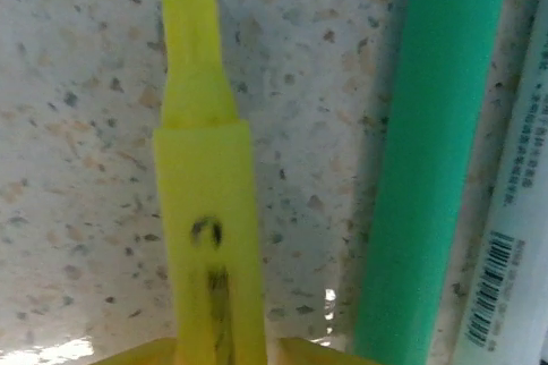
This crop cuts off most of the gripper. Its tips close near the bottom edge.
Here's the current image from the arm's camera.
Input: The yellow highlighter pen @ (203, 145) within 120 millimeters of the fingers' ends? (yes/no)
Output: yes
